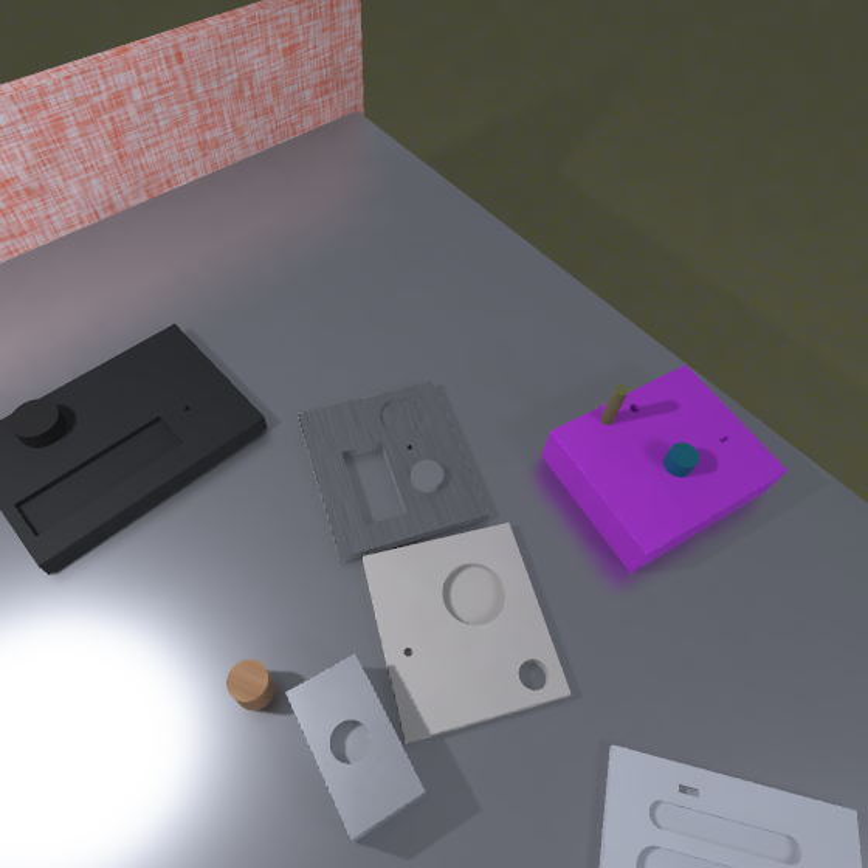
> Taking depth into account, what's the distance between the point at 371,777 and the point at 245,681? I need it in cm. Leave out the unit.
11.0
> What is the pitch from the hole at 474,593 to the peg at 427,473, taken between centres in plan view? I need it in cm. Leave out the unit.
11.1
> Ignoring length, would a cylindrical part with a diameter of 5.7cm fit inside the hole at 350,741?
nope
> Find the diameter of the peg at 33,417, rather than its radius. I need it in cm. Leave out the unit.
3.9
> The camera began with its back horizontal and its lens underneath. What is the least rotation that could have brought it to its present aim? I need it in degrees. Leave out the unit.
33
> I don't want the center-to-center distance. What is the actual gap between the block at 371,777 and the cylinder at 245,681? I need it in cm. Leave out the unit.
1.6
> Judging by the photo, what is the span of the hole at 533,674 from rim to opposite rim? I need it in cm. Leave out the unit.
2.3
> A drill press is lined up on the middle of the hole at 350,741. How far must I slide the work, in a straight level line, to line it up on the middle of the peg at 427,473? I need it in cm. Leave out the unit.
22.3
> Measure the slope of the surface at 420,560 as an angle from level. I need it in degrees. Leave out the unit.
0
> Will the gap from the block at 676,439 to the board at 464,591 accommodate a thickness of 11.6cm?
nope
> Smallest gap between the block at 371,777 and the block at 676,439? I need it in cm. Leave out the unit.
23.5
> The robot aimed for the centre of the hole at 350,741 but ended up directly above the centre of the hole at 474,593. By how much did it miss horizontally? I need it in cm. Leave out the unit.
14.5
